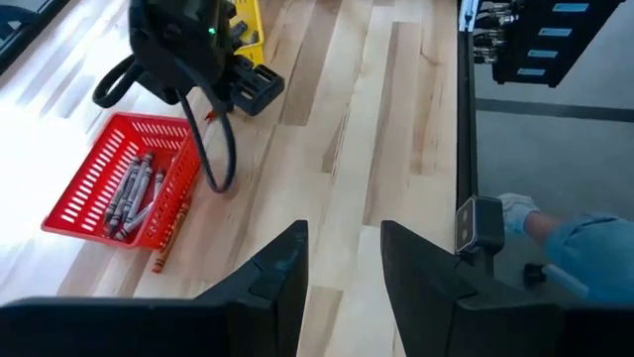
- Can you tell how far point (465, 151) is from the camera (inches)?
- 14.6 in.
- Estimate the distance from the camera to point (266, 16). Measure in inches.
- 21.1 in.
- Check if point (351, 117) is closer to camera than point (333, 271). Return a boolean.
- False
- Please tell me the depth of point (261, 185) as seen from the camera. Measure in inches.
- 14.9 in.
